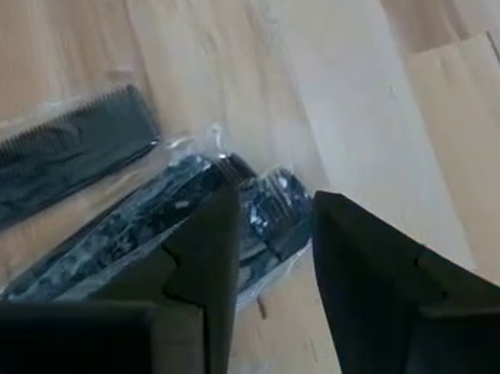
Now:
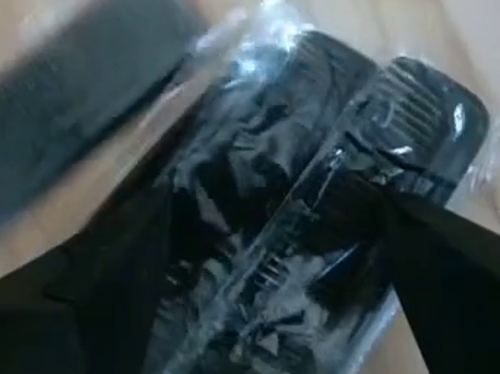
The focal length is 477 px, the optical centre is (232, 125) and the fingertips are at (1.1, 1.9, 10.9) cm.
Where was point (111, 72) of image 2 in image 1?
[97, 148]
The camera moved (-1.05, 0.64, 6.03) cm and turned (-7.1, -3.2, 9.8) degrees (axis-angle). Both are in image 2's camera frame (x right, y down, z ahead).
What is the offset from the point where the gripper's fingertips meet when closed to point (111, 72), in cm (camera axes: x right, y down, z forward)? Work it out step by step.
Same point in image 1: (97, 148)
Lens distortion: small
With the camera's turn undone = (97, 148) rotated by (7.1, 3.2, -9.8) degrees = (126, 109)
Shift in y = 109 − 72 = 37 px
Pixels from centre = 109 − 125 = -16 px
Depth = (focal length × move down − pixels from centre × move ahead) / shift = (477 × 0.64 − (-16) × 6.03) / 37 = (305.28 − (-96.48)) / 37 = 401.76 / 37 = 10.9 cm
Right of the camera = (x − centre x) × depth / focal length = (111 − 232) × 10.9 / 477 = -2.8 cm
Down from the camera = (y − centre y) × depth / focal length = (72 − 125) × 10.9 / 477 = -1.2 cm
From the fingertips = (right, down, depth) − fingertips = (-2.8, -1.2, 10.9) − (1.1, 1.9, 10.9) = (-3.9, -3.1, 0.0) cm
Is that point where the fingertips would close? no
